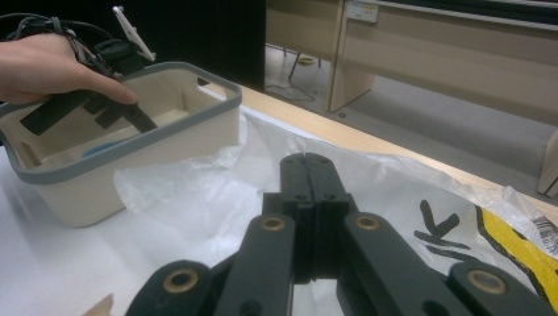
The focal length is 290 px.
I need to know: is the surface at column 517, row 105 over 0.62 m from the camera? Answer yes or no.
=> yes
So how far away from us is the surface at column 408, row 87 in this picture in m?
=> 2.31 m
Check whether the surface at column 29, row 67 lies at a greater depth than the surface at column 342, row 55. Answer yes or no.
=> no
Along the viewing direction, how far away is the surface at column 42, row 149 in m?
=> 0.41 m
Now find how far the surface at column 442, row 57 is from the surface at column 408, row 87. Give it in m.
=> 0.99 m
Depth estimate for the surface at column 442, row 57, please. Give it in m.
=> 1.36 m
